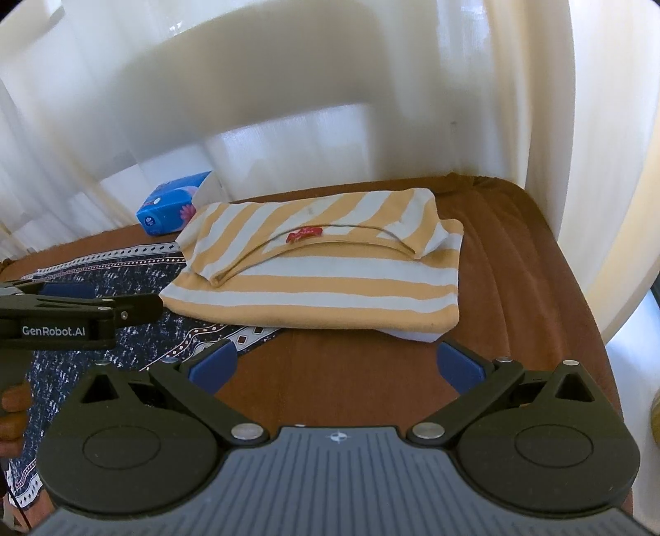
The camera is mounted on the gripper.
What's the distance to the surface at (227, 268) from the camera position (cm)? 35.8 cm
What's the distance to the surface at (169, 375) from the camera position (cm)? 7.3 cm
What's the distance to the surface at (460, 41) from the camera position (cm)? 27.3 cm
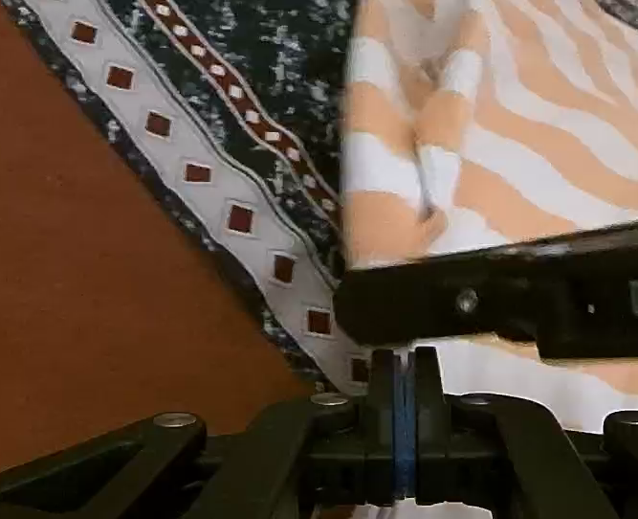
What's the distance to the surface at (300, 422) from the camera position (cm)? 10.0 cm
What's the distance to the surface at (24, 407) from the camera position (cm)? 17.7 cm
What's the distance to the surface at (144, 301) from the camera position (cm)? 20.6 cm
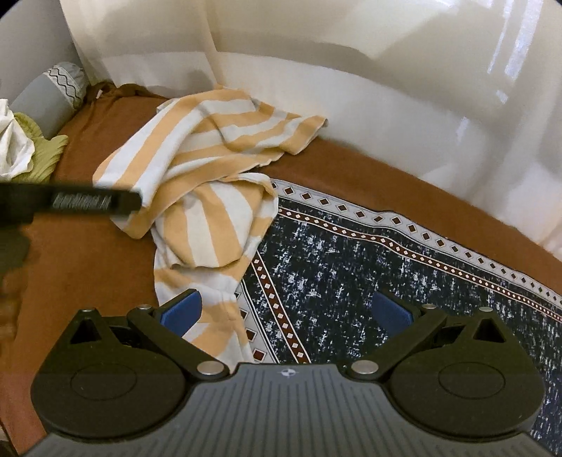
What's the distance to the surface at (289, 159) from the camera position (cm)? 35.3 cm
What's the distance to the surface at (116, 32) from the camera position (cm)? 34.8 cm
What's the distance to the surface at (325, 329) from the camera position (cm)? 22.5 cm
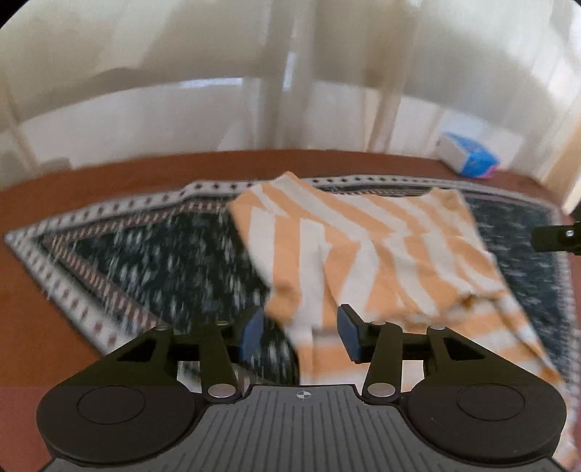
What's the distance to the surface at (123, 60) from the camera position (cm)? 21.9 cm
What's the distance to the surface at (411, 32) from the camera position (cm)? 31.1 cm
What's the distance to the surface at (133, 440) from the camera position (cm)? 3.8 cm
